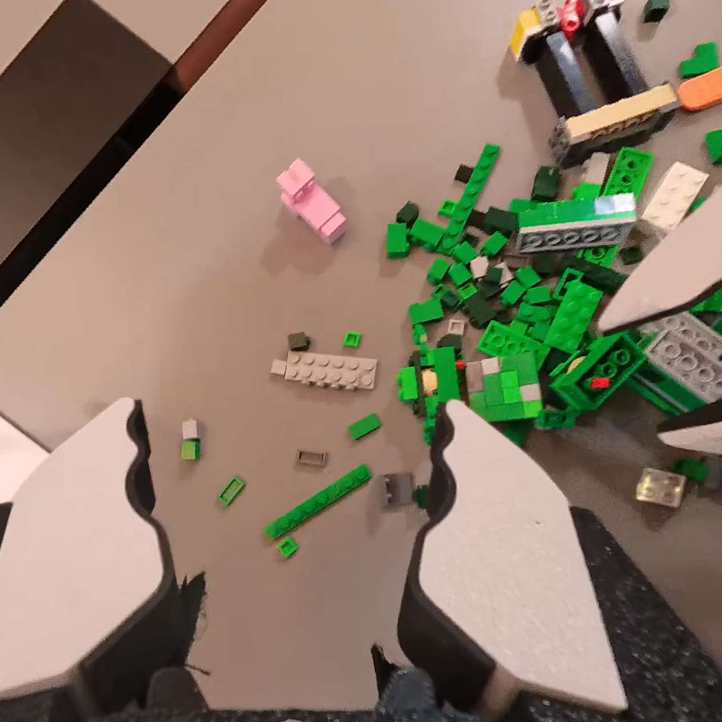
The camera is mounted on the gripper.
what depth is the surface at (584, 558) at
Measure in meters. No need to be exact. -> 0.08 m
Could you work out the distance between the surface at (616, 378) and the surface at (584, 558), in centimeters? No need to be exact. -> 16 cm
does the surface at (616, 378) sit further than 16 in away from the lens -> No
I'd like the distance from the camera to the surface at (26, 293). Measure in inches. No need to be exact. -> 10 in
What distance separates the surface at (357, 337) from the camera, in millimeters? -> 256 mm
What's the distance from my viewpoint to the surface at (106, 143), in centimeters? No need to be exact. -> 29 cm
